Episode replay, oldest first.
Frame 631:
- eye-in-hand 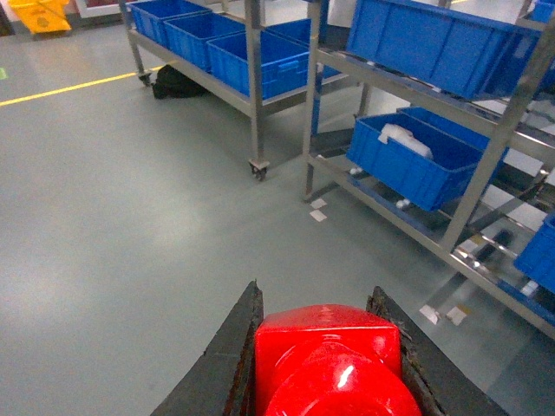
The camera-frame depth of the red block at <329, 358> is seven centimetres.
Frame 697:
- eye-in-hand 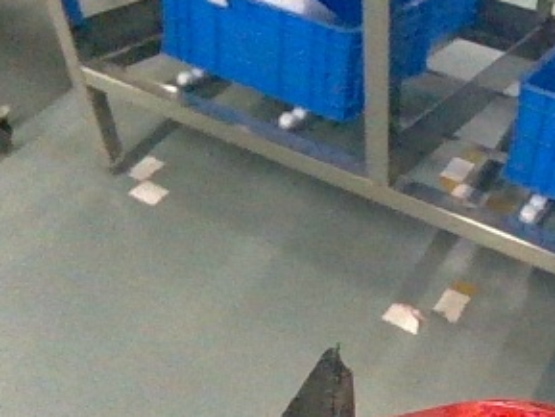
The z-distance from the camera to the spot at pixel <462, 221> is one hundred eleven centimetres.
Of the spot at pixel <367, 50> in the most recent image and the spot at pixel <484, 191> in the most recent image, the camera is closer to the spot at pixel <367, 50> in the most recent image.
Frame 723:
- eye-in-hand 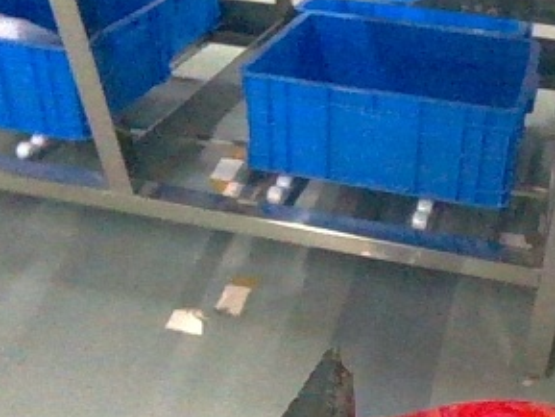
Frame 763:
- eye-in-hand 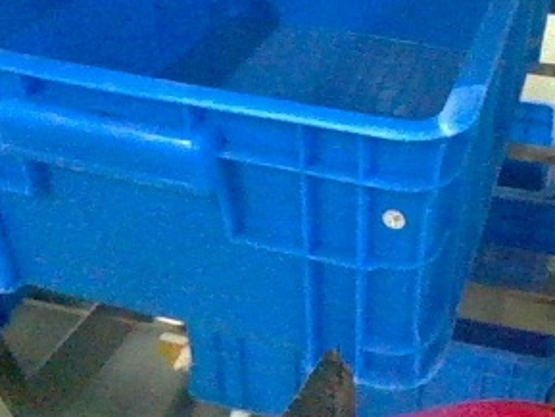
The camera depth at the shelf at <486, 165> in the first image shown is eighty-four centimetres.
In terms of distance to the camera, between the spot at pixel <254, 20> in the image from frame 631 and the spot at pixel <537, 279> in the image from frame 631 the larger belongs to the spot at pixel <254, 20> in the image from frame 631.
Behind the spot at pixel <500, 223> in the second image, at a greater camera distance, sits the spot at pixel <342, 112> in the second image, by nineteen centimetres.
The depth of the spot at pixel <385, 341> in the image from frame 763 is thirty-nine centimetres.
